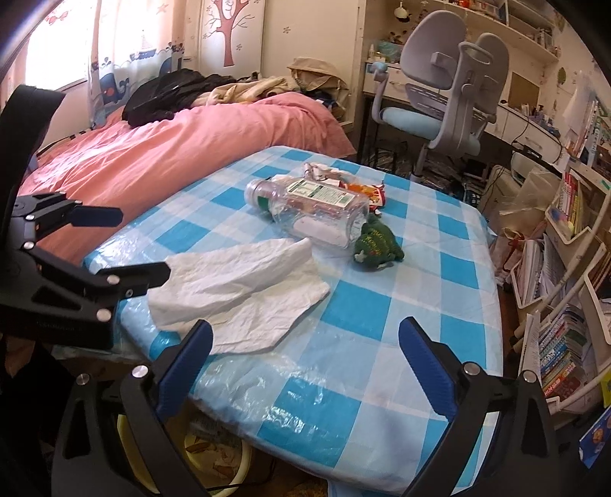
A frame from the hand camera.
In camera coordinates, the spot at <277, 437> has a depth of 0.12 m.
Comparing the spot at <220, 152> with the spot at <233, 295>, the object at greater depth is the spot at <220, 152>.
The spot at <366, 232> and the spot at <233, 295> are 0.15 m apart.
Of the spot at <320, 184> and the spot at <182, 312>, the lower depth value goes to the spot at <182, 312>.
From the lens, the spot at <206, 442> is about 0.37 m away.
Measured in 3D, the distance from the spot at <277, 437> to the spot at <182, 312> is 0.12 m.
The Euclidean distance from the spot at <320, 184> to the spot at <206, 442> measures 0.56 m.
